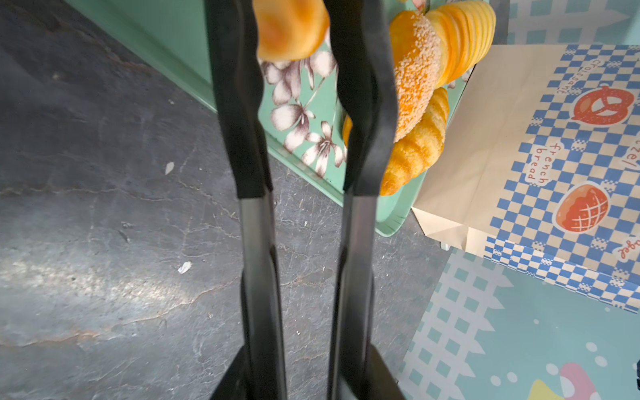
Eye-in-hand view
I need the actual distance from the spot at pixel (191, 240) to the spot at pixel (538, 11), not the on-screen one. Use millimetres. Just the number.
686

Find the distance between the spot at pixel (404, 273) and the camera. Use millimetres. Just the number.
511

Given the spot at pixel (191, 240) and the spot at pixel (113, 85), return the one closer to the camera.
spot at pixel (113, 85)

